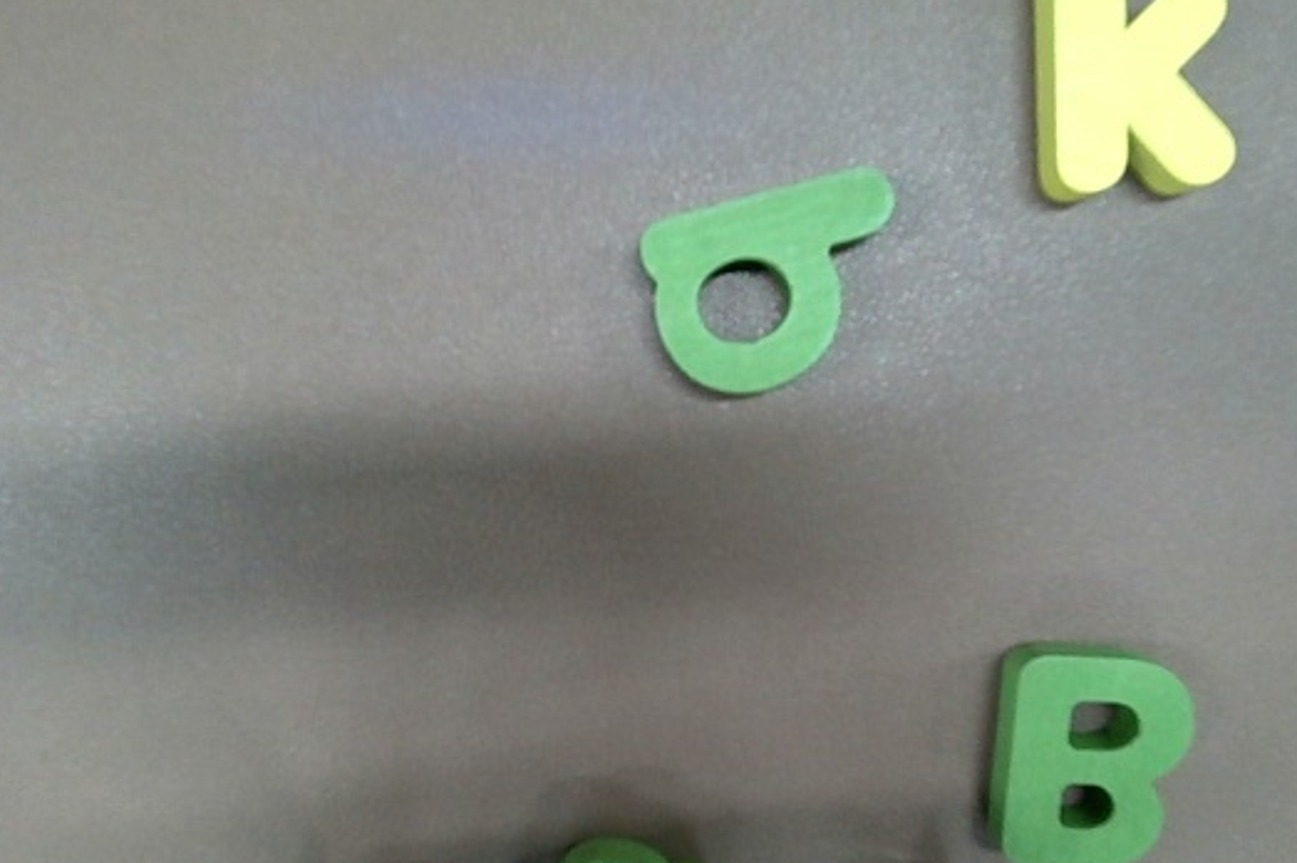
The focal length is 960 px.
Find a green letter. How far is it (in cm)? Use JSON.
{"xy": [1072, 799], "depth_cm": 13.8}
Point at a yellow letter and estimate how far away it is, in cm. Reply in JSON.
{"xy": [1117, 105], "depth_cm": 11.8}
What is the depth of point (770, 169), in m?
0.126
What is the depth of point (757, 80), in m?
0.124
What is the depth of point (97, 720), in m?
0.139
